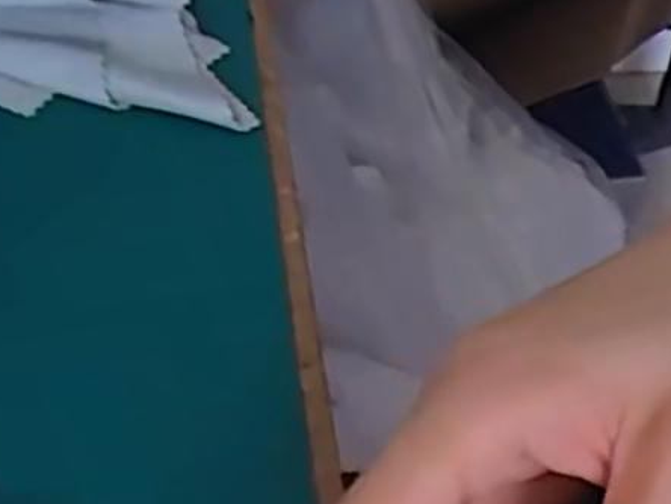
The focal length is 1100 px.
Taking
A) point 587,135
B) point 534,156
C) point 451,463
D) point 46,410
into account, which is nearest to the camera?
point 451,463

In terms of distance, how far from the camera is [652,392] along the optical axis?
19.3 cm

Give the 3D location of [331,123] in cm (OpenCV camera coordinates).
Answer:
(-0.3, -10.7, 92.7)

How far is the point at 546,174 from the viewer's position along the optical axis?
1.050 metres

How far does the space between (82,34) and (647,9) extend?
1229 mm

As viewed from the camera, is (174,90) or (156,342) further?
(174,90)

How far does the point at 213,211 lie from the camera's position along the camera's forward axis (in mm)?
314

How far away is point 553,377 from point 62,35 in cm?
20.0

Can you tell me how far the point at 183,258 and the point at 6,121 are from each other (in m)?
0.069

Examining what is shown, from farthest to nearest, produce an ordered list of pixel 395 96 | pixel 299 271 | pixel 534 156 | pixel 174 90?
pixel 534 156, pixel 395 96, pixel 174 90, pixel 299 271

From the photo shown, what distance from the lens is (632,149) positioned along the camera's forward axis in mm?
1350

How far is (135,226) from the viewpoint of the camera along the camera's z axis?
310 mm

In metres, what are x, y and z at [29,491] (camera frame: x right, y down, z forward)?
(-0.066, 0.052, 0.239)

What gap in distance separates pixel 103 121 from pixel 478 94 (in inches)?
28.46

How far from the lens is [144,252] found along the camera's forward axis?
30.8 centimetres

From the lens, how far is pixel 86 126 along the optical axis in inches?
12.84

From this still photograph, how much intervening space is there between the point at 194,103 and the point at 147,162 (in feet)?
0.072

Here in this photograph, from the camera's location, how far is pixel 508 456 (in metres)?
0.197

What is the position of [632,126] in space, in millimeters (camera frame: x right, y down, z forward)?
(363, -153, 1346)

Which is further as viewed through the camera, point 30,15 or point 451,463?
point 30,15

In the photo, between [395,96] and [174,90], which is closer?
[174,90]

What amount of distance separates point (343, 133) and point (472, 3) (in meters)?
0.290

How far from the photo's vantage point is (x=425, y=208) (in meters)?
0.968
